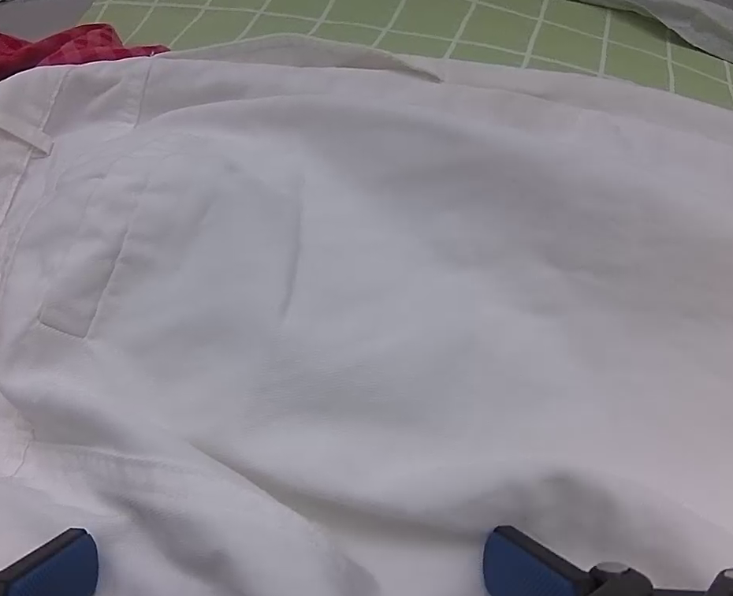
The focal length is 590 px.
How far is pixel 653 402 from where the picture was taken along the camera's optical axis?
0.496 ft

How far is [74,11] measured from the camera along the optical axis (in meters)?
0.379

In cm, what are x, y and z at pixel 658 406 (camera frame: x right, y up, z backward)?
(8.3, -2.7, -15.1)

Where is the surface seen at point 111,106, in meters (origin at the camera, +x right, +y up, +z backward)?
(-0.103, 0.084, -0.224)

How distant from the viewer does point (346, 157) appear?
194 mm

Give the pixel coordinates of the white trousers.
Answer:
(370, 294)

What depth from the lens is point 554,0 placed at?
31.2cm

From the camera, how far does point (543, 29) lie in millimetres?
292

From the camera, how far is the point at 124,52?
0.269 meters

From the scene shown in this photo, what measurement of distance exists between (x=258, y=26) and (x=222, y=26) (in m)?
0.022

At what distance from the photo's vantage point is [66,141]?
218 mm

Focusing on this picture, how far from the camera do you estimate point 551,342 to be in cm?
15.8

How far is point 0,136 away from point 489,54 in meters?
0.230

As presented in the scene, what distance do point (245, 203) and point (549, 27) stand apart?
21.5 centimetres
